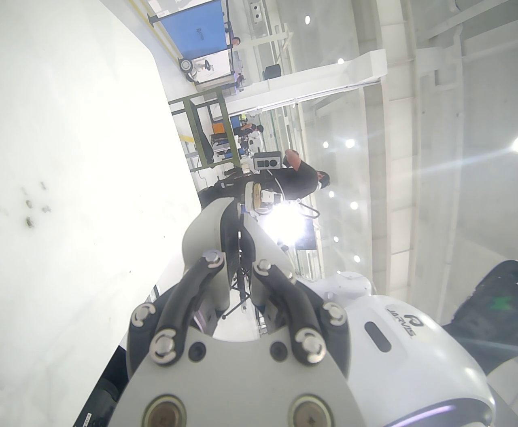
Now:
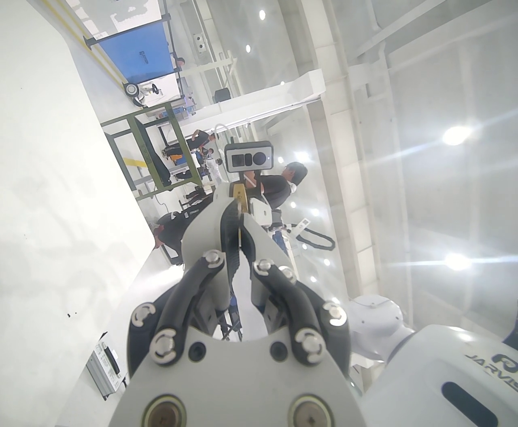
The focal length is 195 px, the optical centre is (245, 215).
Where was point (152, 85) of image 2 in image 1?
[205, 62]
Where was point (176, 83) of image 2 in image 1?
[228, 59]
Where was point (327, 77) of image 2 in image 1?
[391, 59]
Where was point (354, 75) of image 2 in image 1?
[422, 59]
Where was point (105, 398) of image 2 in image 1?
hidden
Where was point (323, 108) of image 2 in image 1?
[381, 93]
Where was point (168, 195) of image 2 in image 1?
[209, 171]
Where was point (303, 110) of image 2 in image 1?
[359, 93]
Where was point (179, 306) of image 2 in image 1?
on the gripper
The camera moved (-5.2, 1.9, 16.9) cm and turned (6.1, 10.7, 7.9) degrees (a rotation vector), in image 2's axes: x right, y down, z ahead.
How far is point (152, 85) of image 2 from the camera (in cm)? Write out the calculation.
Same point in image 1: (205, 62)
Lens distortion: too large to triangulate
Estimated depth ≈ 381.0 cm
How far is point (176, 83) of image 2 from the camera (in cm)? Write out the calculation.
Same point in image 1: (228, 59)
Lens distortion: too large to triangulate
Estimated depth ≈ 401.9 cm
